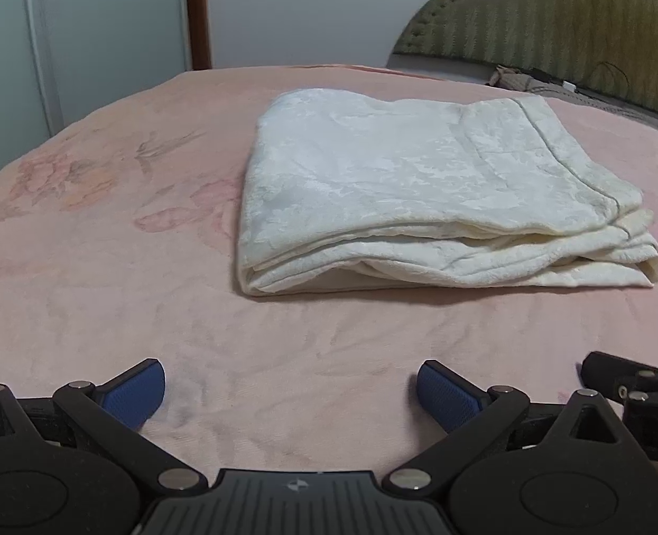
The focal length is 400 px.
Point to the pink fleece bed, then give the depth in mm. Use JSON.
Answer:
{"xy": [88, 287], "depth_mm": 183}

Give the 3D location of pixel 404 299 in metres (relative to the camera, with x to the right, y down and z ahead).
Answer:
(0.036, 0.015, 0.185)

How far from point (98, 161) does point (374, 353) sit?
0.303 metres

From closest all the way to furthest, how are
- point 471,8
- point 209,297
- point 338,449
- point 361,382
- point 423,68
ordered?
point 338,449 < point 361,382 < point 209,297 < point 471,8 < point 423,68

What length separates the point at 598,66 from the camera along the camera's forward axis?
1112 mm

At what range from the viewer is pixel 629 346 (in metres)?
0.160

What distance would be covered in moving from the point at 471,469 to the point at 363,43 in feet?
4.964

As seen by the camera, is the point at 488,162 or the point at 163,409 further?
the point at 488,162

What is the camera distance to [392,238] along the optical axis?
17.4cm

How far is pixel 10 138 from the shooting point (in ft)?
1.970

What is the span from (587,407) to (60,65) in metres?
1.083

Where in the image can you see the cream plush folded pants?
(432, 197)

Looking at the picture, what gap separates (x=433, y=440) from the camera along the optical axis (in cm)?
13.1

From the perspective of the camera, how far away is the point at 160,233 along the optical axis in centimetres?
22.5

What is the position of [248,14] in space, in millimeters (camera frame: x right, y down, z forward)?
(-292, -987, 1289)

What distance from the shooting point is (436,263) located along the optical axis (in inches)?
6.92

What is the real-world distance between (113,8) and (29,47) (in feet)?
1.243

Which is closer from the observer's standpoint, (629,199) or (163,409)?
(163,409)

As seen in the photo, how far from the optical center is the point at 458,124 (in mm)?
312
